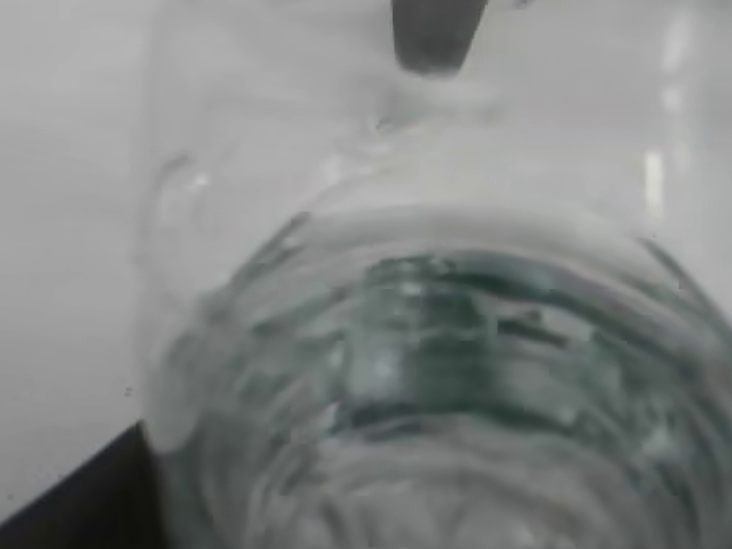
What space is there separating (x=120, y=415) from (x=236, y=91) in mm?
197

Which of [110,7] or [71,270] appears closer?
[71,270]

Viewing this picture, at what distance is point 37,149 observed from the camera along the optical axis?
31.0 centimetres

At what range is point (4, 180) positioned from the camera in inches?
11.37

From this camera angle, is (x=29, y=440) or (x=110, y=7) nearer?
(x=29, y=440)

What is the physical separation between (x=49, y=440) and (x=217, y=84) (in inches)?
8.36

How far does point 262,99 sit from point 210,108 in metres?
0.024

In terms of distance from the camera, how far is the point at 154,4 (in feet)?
1.513

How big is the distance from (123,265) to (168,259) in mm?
13

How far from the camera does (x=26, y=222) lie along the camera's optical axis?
26.9cm

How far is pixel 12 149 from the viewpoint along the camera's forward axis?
1.012ft

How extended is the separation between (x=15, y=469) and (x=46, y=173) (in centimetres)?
14.2

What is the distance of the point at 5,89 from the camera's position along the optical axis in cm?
35.2

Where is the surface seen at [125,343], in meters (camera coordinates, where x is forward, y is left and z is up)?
(0.222, 0.065, -0.018)

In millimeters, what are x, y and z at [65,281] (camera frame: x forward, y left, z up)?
(243, 88, -2)

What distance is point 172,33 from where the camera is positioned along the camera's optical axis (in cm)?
41.5

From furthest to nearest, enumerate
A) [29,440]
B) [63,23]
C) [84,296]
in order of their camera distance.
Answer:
[63,23], [84,296], [29,440]

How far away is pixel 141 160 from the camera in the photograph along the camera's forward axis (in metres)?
0.307

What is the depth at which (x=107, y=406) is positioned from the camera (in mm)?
202

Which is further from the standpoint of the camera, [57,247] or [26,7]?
[26,7]

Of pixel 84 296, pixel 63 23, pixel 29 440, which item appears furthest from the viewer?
pixel 63 23

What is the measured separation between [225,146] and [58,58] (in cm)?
12.3

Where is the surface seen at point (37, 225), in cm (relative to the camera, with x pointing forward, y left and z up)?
(26.7, 10.6, 1.6)
